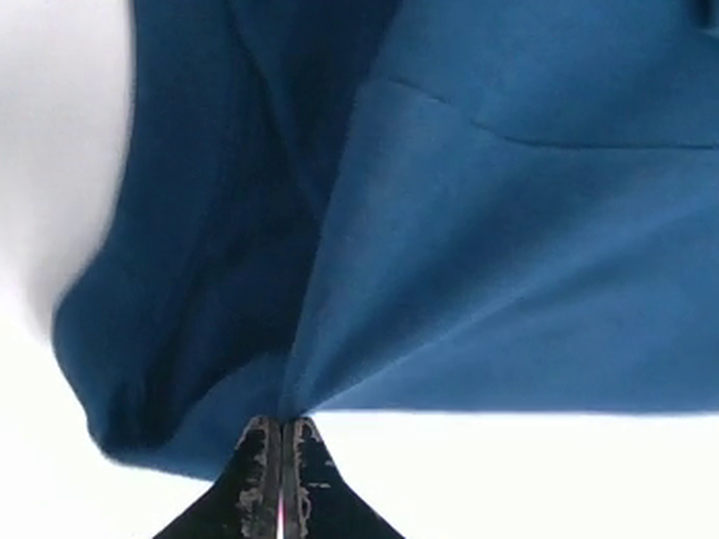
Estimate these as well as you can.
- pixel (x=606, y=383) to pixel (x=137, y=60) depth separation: 59 mm
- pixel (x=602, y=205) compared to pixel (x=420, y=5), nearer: pixel (x=420, y=5)
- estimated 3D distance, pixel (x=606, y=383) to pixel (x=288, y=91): 126 mm
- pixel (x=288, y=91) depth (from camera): 189 mm
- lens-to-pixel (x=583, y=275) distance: 213 mm
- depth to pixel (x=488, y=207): 200 mm
